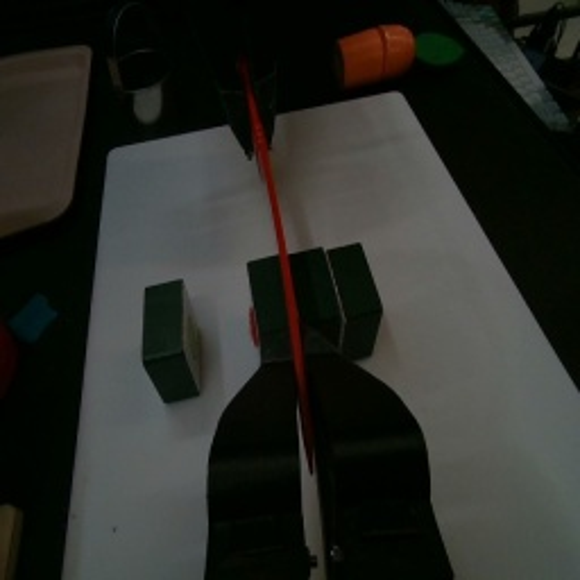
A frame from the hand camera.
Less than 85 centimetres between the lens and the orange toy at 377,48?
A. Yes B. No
A. Yes
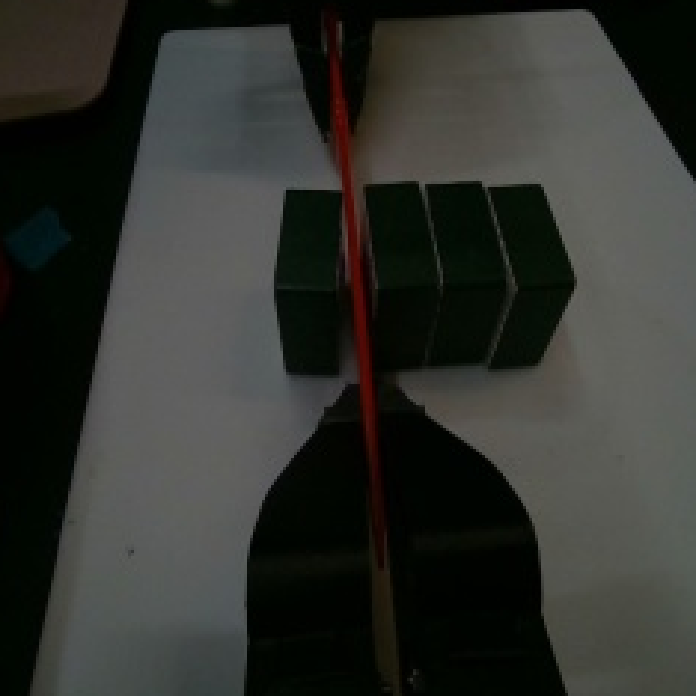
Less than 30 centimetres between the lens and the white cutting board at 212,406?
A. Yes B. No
A. Yes
